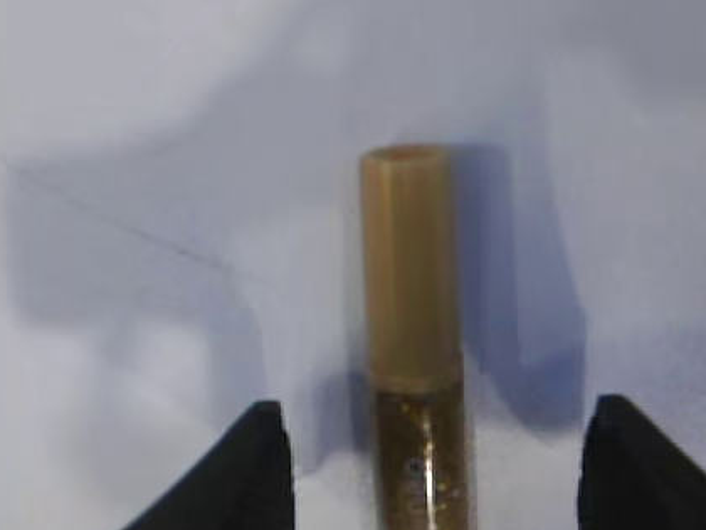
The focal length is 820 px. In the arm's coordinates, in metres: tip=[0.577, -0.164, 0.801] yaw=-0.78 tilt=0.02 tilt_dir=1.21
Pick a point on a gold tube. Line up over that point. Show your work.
Gold tube: pixel (422, 451)
Going straight down, the gripper lands at: (432, 422)
Offset right in the picture ≈ -0.001 m
Offset up in the picture ≈ -0.001 m
Picture right, in the arm's axes = (cos(yaw), sin(yaw)) = (cos(-0.78), sin(-0.78)) = (0.711, -0.703)
Picture up, in the arm's axes = (-sin(yaw), cos(yaw)) = (0.703, 0.711)
Move = offset right × picture right + offset up × picture up = -0.001 × (0.711, -0.703) + (-0.001) × (0.703, 0.711) = (-0.001, 0.000) m
Target = tip + move = (0.577, -0.164) + (-0.001, 0.000) = (0.576, -0.164) m
Length of the move = √((-0.001)² + 0.000²) = 0.001 m
Lined up before moving (within 0.02 m)? 0.001 < 0.02, so yes
